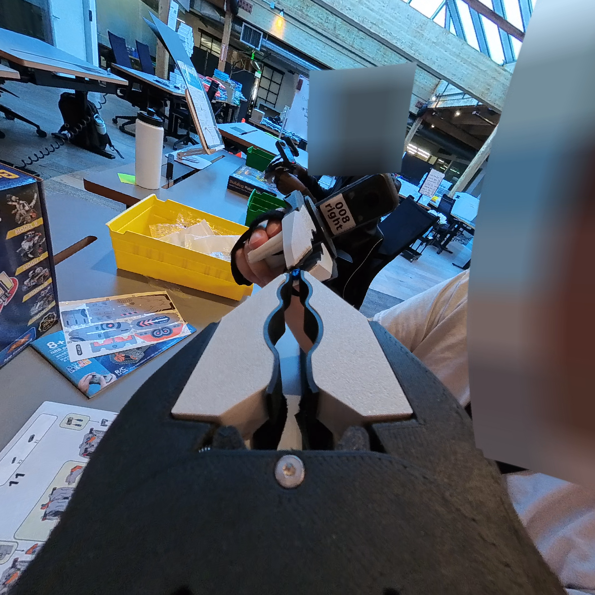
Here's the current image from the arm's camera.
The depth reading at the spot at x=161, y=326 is 452 mm.
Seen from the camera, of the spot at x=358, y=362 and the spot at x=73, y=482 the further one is the spot at x=73, y=482.
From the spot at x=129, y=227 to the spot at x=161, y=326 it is 252 mm.
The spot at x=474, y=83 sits 4735 mm from the camera.
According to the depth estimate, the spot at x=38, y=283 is 321 mm from the camera.
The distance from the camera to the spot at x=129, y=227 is 539 mm.
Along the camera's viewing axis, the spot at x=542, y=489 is 232 mm out.
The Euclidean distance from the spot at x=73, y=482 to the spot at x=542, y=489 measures 463 mm.
